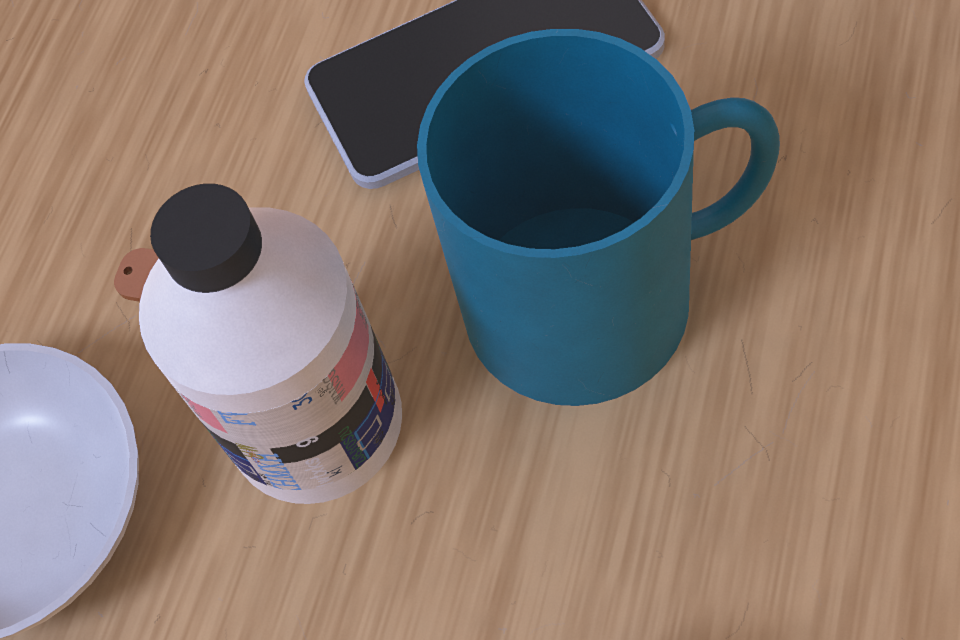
For this image, determine the depth of the bottle @ (268, 344). A rough figure will do. Reply in plain English.
Answer:
The depth is 404mm.
the spot at (596, 259) vs the mug @ (575, 180), which is further away
Reply in plain English.
Answer:
the mug @ (575, 180)
depth from camera for the spot at (615, 310)
A rough figure will do. Reply in plain English.
Answer:
About 440mm from the camera.
The spot at (165, 178) is how far from the camera? A rough figure will do. Reply in plain English.
Answer:
About 575mm.
Based on this photo, what's the distance between the bottle @ (268, 344) and the mug @ (575, 180)? A rough figure will do. Reply in plain English.
Answer:
166mm
